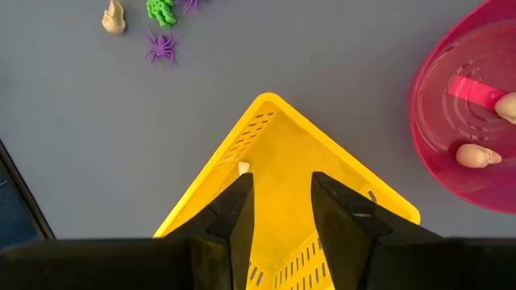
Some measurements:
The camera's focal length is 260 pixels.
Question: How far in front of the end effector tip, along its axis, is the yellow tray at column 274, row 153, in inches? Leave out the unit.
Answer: 3.8

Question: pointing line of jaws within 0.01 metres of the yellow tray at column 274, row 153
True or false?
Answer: False

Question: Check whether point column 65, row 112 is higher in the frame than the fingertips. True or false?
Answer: True

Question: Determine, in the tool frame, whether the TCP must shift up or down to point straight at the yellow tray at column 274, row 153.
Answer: down

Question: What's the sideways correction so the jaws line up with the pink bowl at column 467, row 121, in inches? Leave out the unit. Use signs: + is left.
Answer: -5.0

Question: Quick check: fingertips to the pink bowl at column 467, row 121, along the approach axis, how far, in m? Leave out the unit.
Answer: 0.068

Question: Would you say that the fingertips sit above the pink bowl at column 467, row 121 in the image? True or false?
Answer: False

